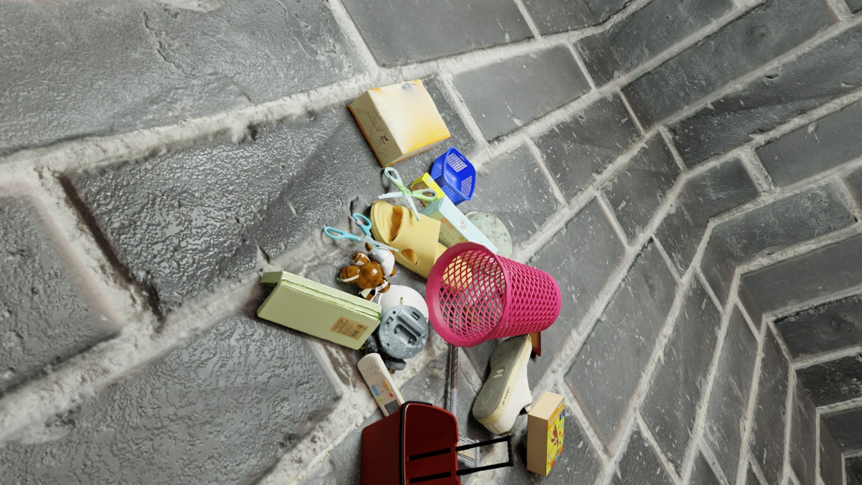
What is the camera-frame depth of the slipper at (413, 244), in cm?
117.5
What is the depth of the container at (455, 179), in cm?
133.9
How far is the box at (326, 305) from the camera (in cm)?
94.1
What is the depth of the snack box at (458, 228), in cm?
125.4
